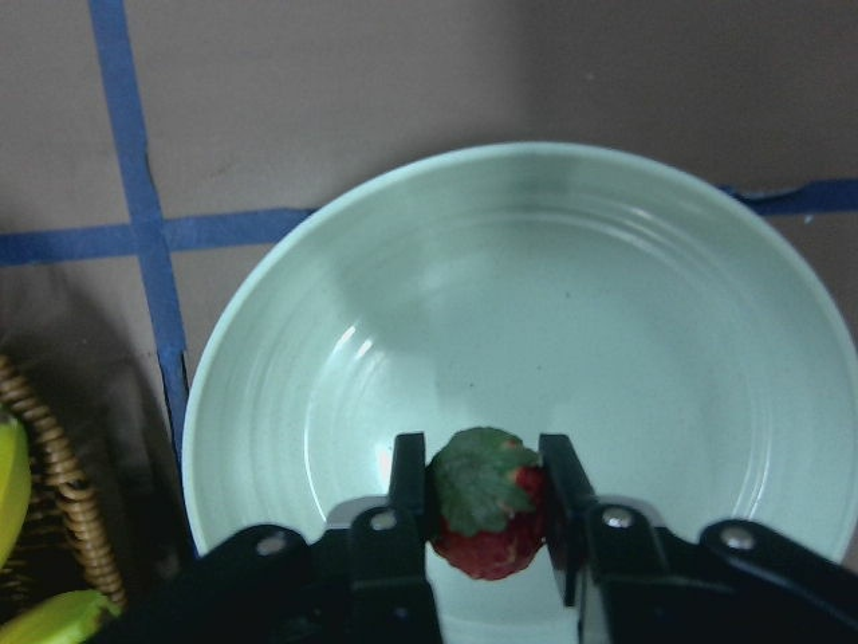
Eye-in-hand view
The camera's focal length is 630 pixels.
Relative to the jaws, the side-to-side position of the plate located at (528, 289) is 1.4 centimeters right.
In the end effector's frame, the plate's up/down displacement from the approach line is 4.1 centimeters up.
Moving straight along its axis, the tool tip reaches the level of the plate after 3.6 centimeters.
